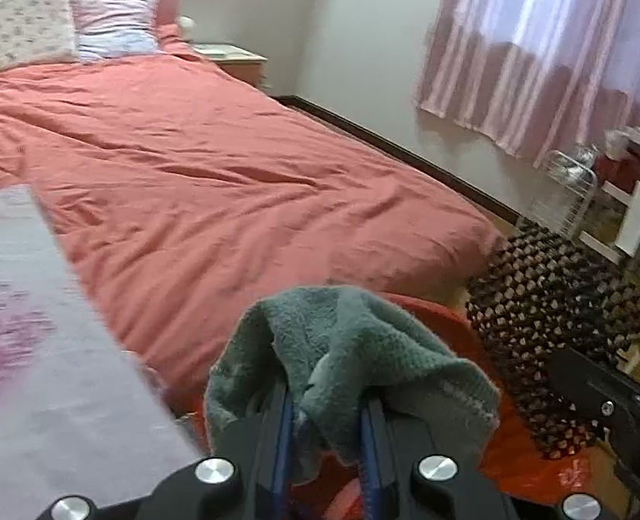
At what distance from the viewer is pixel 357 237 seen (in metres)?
0.966

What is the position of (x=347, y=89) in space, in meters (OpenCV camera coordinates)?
(0.177, -1.094, 2.897)

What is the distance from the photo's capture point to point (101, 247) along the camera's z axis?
2.493 ft

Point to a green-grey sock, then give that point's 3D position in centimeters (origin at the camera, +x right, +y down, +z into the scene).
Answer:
(354, 351), at (0.8, 2.1, 10.4)

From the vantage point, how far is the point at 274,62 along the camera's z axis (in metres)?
2.893

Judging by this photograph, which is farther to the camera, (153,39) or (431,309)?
(153,39)

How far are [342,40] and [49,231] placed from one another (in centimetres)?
283.2

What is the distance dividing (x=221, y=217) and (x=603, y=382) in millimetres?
846

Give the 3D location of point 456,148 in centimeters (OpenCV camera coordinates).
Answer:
(76.4, -62.5, 251.8)

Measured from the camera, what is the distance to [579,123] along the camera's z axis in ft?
6.202

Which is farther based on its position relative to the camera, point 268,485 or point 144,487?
point 144,487

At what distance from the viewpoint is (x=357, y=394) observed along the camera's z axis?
0.334 feet

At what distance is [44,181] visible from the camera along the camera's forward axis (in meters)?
0.903

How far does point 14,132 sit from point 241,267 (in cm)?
86.4

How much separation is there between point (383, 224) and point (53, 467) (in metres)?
0.898

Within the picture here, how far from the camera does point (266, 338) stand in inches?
4.53

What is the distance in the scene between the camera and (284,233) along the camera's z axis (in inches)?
36.09

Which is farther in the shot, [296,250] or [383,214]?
[383,214]
